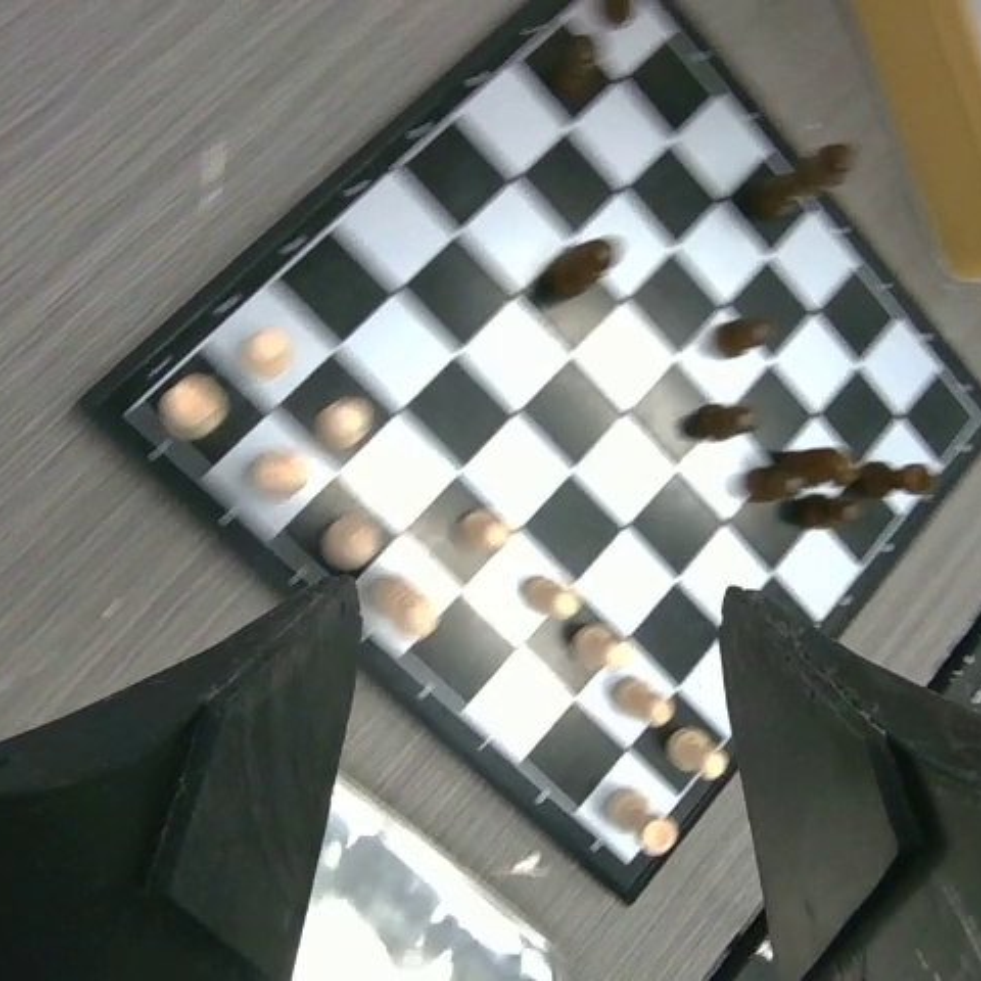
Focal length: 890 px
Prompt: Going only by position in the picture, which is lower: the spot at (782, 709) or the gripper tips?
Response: The spot at (782, 709).

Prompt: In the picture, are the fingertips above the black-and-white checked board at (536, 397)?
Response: No.

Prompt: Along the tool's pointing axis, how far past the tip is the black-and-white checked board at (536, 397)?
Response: Approximately 166 mm.

